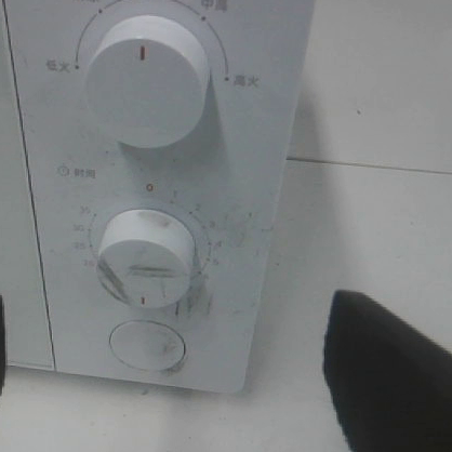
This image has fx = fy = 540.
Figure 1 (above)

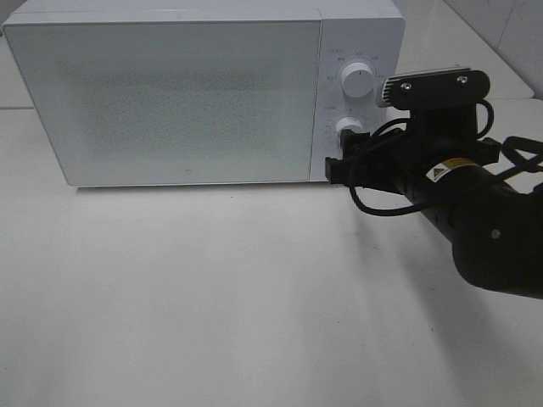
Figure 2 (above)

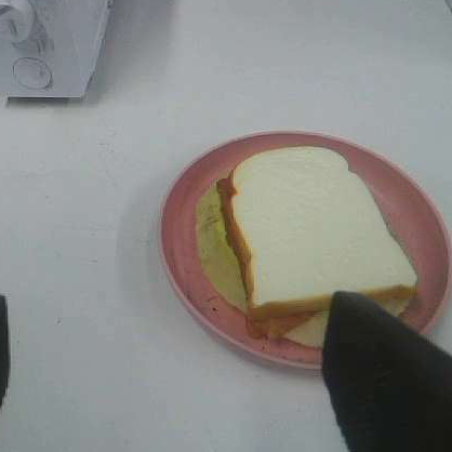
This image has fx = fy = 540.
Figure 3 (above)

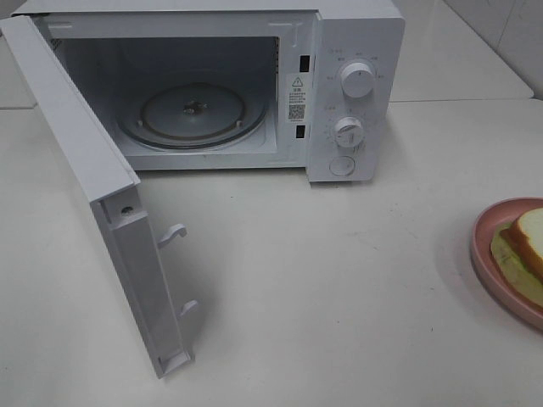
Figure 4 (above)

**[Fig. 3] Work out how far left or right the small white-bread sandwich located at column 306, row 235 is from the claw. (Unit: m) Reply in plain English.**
Approximately 0.101 metres to the right.

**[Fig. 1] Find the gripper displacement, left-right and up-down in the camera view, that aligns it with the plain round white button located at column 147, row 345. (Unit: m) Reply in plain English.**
Jog 0.006 metres to the left and 0.083 metres down.

